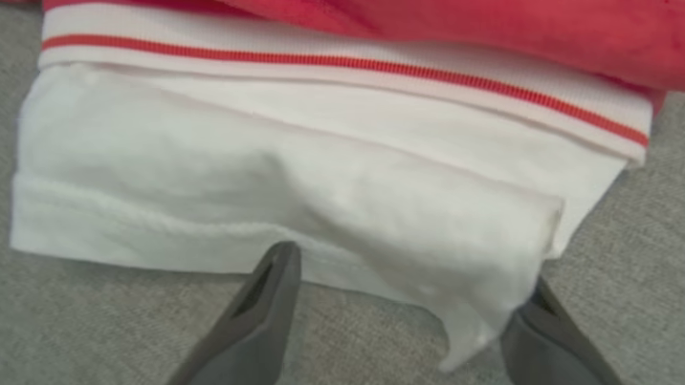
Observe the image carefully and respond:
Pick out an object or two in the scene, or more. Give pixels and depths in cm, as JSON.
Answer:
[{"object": "white sleeve", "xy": [241, 179], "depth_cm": 10.5}]

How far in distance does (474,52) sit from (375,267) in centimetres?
6.0

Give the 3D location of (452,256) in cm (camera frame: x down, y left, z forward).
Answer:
(1.2, -2.1, 8.9)

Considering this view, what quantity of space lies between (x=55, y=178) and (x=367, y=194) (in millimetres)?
74

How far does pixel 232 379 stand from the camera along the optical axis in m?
0.07

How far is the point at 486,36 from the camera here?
0.11m

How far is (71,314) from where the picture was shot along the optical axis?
124 mm

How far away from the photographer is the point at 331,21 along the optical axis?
124mm

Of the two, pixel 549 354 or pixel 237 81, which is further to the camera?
pixel 237 81

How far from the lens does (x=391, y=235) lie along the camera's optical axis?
0.09 metres

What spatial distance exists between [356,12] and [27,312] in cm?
11.5

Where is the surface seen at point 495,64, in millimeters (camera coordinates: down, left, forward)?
(-32, -38, 119)

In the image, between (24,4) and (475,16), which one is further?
(24,4)

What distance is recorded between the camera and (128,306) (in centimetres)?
12.2

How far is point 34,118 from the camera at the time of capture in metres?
0.12

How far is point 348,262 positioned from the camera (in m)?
0.11

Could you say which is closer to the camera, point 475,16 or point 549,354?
point 549,354
